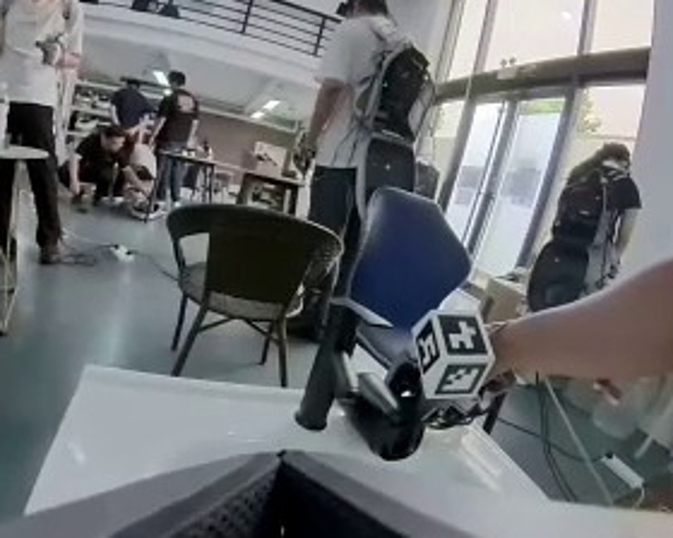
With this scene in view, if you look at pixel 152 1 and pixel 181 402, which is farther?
pixel 152 1

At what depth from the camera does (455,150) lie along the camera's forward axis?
4657 mm

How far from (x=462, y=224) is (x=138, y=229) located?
3660 millimetres

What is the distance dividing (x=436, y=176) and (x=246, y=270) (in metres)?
4.17

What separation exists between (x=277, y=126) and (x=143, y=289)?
6.54 meters

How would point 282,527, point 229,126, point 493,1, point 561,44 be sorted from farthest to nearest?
1. point 229,126
2. point 493,1
3. point 561,44
4. point 282,527

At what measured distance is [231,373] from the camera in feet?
4.49

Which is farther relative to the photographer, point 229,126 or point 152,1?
point 229,126

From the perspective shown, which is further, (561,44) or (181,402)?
(561,44)

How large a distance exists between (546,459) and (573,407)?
0.79m

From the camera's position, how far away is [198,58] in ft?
17.27

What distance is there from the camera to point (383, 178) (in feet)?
4.78

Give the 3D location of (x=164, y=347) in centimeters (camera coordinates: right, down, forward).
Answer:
(-70.8, 33.4, 138.3)

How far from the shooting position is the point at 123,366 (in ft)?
3.80

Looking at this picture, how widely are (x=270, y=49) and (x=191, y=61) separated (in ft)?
4.64

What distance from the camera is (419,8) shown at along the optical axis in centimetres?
527.2

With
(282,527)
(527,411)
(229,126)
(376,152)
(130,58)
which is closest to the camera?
(282,527)

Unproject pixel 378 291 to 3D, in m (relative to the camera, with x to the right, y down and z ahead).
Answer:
(0.125, 0.067, 1.077)

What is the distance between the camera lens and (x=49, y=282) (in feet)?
4.93

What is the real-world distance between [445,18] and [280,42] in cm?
267.3

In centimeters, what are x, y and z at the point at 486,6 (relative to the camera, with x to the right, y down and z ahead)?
(217.1, -353.6, 425.4)

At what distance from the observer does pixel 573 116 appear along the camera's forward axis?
3.17 m

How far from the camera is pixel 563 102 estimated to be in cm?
330.1
